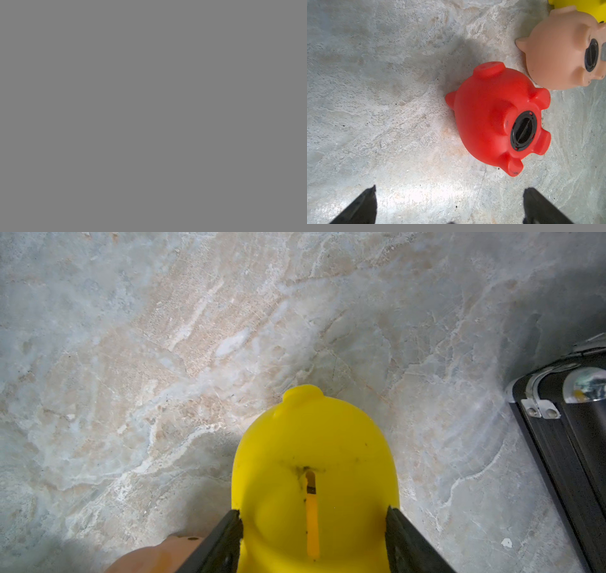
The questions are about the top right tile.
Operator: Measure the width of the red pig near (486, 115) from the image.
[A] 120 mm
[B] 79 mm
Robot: A
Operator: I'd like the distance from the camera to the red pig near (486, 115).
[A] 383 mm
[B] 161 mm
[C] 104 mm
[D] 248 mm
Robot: B
